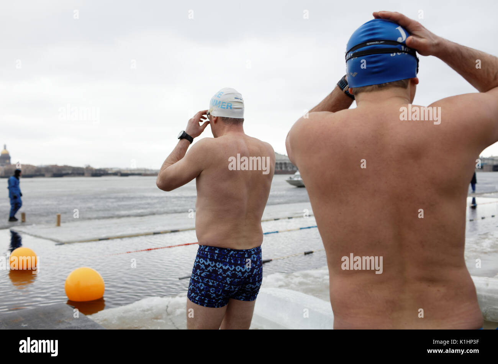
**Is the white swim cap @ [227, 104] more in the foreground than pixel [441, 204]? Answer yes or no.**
No

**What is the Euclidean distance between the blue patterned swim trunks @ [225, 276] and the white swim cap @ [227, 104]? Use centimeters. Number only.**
79.8

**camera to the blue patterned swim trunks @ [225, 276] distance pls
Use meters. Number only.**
2.366

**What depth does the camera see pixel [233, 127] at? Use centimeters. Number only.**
253.6

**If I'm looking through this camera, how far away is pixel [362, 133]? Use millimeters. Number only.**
1589

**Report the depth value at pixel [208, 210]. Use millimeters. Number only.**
2395

